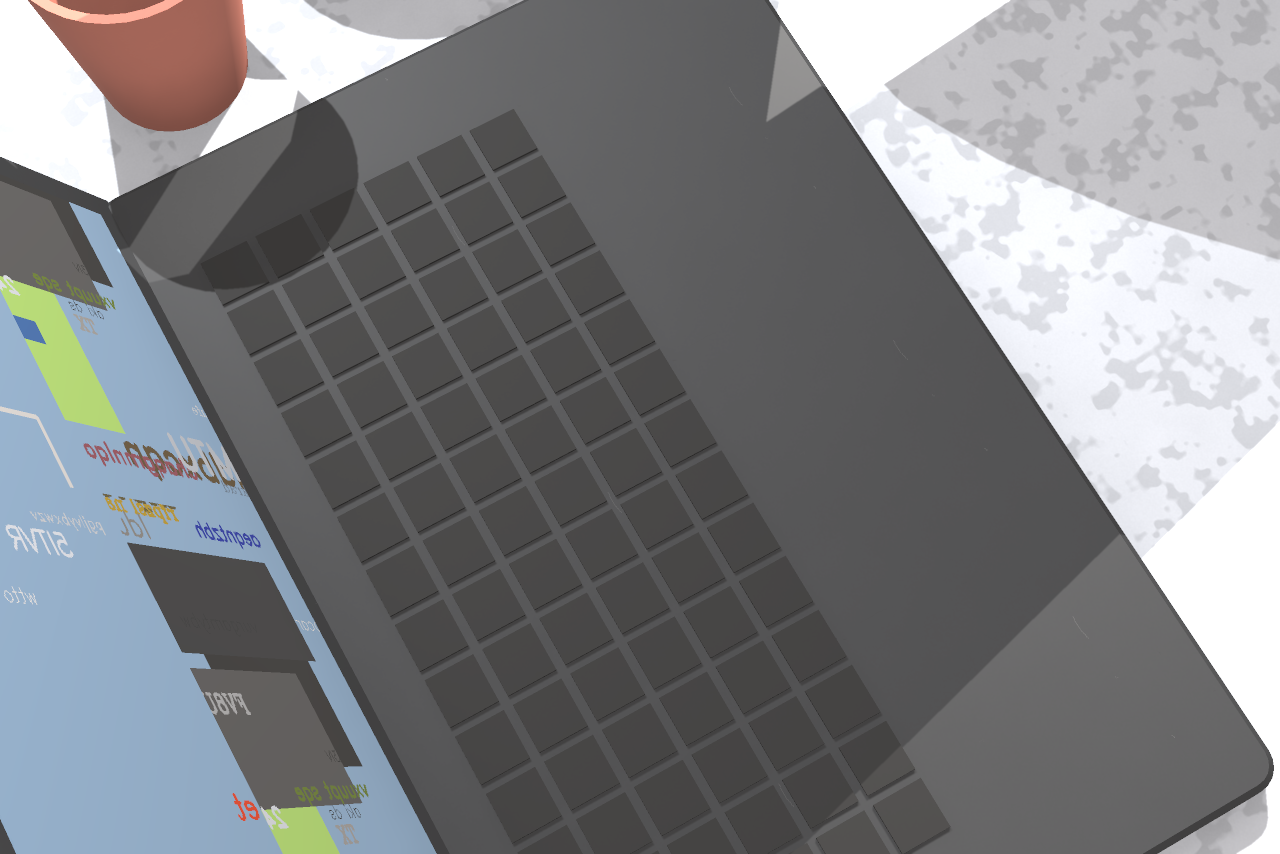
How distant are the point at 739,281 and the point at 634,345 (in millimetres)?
39

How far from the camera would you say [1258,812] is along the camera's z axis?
0.619m

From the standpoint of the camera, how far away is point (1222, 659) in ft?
2.080

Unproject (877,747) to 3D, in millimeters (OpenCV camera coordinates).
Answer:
(68, 92, 612)

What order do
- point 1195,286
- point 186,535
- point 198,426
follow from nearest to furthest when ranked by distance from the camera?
point 186,535 < point 198,426 < point 1195,286

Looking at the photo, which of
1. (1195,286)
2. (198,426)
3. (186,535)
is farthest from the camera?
(1195,286)

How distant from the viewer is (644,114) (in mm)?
681

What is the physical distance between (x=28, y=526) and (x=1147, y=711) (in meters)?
0.319

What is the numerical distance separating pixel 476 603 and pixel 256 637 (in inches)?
2.95

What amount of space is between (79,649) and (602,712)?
0.175 meters

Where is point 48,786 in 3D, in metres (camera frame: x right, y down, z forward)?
(-0.124, 0.076, 0.446)

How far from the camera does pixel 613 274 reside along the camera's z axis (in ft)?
2.170

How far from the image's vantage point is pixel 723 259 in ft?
2.180

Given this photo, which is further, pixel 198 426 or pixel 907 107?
pixel 907 107

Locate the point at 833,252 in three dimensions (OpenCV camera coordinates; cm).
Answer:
(6.1, -5.5, 66.5)

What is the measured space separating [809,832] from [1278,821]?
13.8 cm

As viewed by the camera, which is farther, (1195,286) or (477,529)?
(1195,286)

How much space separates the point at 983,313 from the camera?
2.203 feet

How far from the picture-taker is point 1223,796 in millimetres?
608

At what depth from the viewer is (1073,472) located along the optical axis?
2.103 feet

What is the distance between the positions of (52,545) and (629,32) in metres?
0.277

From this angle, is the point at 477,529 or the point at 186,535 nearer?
the point at 186,535

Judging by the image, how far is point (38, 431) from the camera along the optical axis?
538 millimetres
